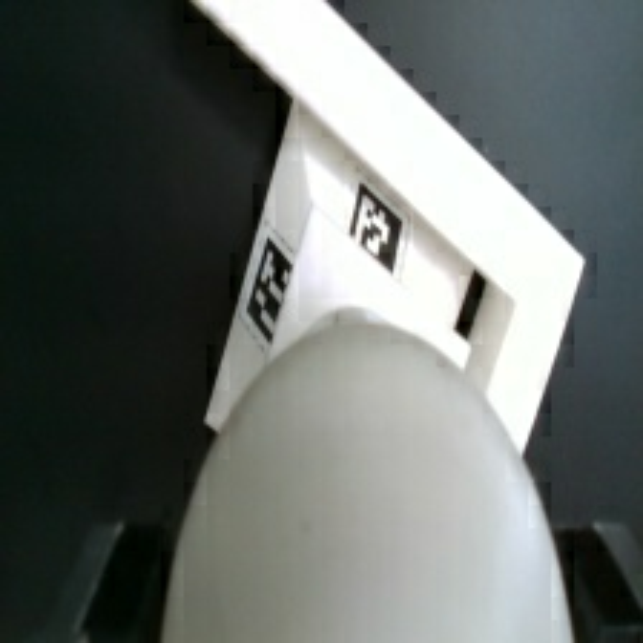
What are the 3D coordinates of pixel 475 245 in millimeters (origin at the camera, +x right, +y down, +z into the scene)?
(56, -15, 172)

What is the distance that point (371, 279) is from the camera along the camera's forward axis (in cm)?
13.8

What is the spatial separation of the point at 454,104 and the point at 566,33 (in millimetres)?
50

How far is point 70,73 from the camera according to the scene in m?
0.186

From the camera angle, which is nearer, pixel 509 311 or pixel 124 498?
pixel 509 311

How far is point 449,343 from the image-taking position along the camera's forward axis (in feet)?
0.471

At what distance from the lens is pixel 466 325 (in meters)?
0.199

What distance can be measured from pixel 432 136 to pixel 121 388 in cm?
14.5

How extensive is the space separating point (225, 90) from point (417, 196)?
8.4 cm

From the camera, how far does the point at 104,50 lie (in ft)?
0.610

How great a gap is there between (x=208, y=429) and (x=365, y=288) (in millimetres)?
100

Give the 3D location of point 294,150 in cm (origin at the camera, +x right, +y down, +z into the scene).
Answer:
(-1.3, -3.8, 18.3)

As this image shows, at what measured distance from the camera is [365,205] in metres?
0.184

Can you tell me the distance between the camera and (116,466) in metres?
0.205

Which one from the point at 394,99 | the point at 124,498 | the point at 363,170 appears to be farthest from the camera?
the point at 124,498

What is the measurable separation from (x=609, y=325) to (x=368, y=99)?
132 mm

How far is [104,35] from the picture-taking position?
0.608 ft

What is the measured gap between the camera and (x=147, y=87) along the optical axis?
0.618ft

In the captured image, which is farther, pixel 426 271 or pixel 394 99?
pixel 426 271

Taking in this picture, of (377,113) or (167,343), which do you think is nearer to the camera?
(377,113)

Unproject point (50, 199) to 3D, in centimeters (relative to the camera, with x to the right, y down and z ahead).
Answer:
(-11.6, -2.8, 19.2)

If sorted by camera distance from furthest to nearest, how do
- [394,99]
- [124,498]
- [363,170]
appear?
[124,498] → [363,170] → [394,99]

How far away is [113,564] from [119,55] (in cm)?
14.7
